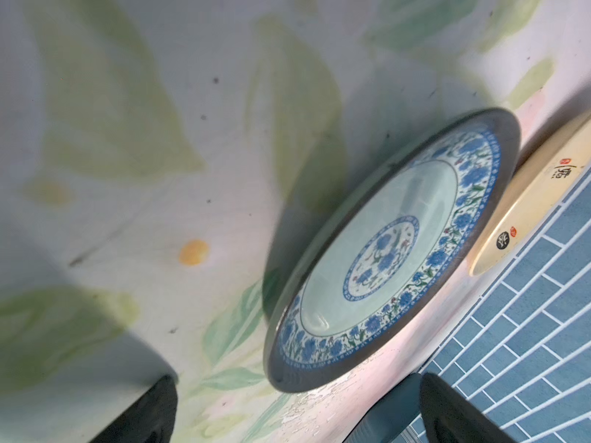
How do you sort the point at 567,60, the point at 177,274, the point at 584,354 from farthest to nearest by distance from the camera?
1. the point at 584,354
2. the point at 567,60
3. the point at 177,274

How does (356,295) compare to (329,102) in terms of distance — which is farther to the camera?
(356,295)

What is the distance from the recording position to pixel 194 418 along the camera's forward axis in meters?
0.12

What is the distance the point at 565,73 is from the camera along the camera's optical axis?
0.476 feet

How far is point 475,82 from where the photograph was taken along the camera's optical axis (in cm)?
10.3

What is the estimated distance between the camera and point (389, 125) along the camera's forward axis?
87mm

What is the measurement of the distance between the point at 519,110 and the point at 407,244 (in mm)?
92

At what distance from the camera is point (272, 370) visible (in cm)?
9.8

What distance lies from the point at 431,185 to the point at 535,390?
0.71 metres

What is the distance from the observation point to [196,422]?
0.13 m

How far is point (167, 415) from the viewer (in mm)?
81

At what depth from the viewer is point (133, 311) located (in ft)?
0.23

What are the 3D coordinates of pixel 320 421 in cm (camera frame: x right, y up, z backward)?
(3.5, -25.3, -32.0)

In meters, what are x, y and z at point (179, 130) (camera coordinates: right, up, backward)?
(-0.024, 0.018, -0.053)

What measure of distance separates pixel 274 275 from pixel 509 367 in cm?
75.1

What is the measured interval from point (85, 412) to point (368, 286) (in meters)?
0.13

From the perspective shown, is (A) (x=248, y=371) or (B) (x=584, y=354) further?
(B) (x=584, y=354)
